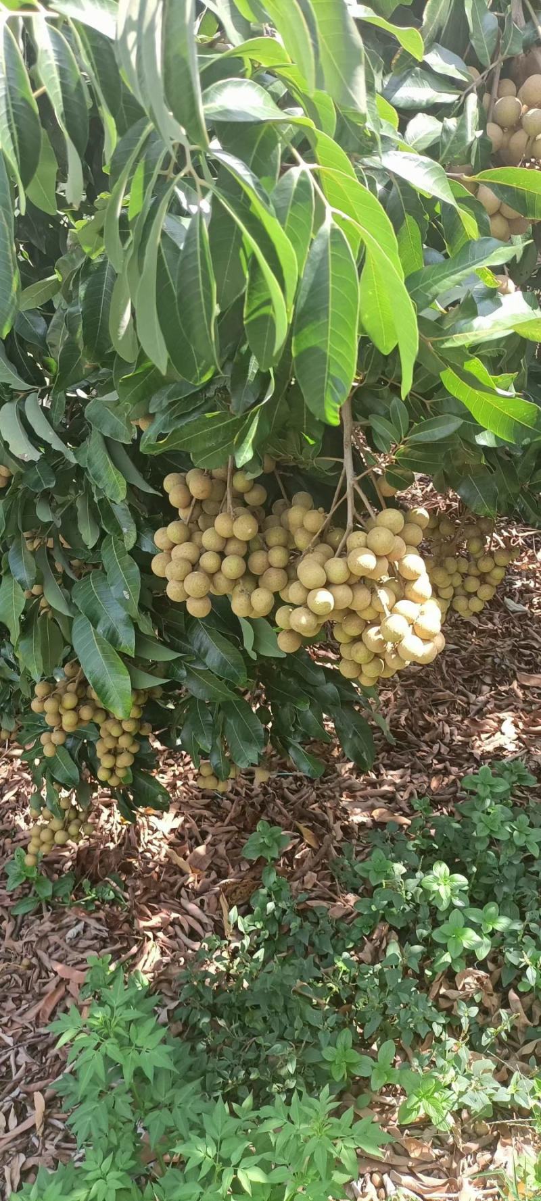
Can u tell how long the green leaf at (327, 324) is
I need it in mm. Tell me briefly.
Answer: About 131 mm, I think.
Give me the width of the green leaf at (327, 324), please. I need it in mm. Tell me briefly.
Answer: Probably around 39 mm.
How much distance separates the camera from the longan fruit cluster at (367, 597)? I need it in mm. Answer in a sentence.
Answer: That's 860 mm.
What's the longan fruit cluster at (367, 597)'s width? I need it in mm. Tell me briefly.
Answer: Somewhere near 148 mm.
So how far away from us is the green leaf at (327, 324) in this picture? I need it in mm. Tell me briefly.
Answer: Maybe 669 mm.
